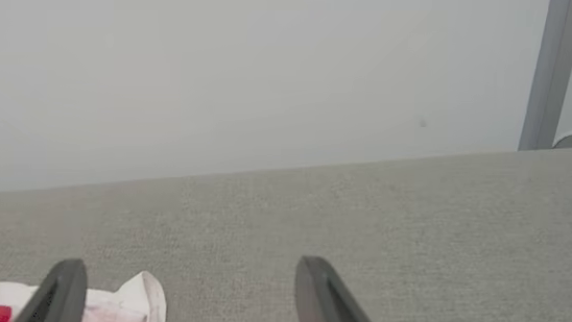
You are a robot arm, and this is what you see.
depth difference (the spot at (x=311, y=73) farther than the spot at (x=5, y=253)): 0.219 m
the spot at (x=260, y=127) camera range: 0.564 m
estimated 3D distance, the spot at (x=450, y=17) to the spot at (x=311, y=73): 0.136 m
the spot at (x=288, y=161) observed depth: 0.586 m
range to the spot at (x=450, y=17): 0.534 m
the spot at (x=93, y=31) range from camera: 0.495 m
